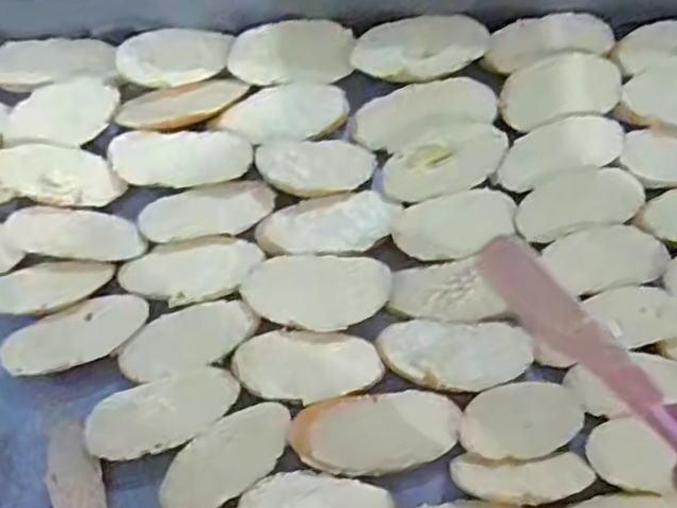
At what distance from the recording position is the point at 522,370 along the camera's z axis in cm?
38.3

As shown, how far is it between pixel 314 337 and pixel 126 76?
207 mm

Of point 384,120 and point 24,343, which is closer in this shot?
point 24,343

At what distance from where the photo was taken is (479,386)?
0.38 m

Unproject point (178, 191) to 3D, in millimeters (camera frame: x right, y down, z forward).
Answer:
(-102, -39, 415)

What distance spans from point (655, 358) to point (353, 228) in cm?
19.6

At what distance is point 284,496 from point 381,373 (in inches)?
3.57

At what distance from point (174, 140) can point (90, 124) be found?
53 mm

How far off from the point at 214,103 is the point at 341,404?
0.699 feet

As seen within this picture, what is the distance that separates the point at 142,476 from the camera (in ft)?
1.16

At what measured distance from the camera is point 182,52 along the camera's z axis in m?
0.44

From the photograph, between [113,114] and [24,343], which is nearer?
[24,343]

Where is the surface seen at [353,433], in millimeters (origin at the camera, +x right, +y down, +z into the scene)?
(8, 102, 366)

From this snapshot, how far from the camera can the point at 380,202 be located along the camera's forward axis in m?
0.42

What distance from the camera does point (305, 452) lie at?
1.178ft

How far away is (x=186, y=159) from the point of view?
0.42 m

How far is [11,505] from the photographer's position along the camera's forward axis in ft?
1.17

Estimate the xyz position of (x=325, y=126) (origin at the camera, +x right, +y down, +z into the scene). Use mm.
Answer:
(-9, -82, 438)

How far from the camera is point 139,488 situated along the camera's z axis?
35.2cm

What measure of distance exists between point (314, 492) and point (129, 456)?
106mm
